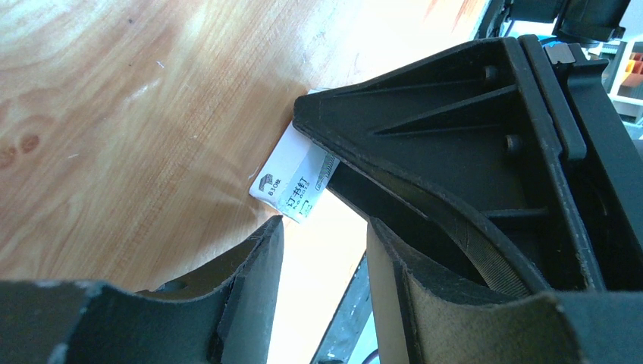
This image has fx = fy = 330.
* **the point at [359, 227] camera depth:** 0.273m
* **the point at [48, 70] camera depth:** 0.069m
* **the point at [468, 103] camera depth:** 0.104m
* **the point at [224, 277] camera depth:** 0.080m
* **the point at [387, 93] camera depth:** 0.127m
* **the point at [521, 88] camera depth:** 0.098m
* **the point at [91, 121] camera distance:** 0.079m
